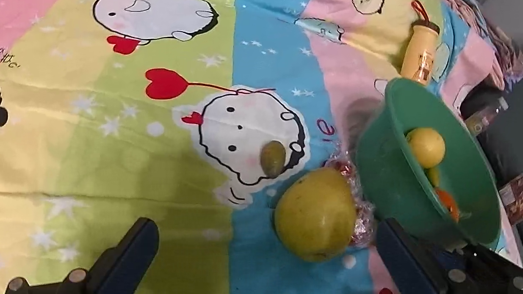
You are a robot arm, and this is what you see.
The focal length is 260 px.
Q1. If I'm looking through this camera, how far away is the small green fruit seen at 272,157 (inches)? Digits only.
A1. 8.0

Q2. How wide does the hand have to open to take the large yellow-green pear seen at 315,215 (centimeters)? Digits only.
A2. 5.5

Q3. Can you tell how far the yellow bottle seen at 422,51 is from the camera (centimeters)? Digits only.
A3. 44.1

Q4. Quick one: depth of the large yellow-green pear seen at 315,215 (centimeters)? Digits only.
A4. 14.6

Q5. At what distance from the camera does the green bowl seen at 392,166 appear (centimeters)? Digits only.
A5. 18.9

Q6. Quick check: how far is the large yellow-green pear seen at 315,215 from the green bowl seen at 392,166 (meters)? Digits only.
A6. 0.086

